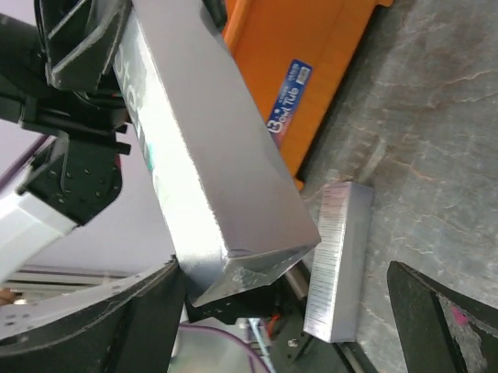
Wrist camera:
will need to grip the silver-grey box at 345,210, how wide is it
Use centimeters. 5.4 centimeters
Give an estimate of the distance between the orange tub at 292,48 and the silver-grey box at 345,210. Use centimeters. 18.6 centimeters
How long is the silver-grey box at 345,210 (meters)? 0.167 meters
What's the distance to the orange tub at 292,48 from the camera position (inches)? 15.2 inches
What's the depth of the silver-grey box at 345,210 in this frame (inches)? 14.8 inches
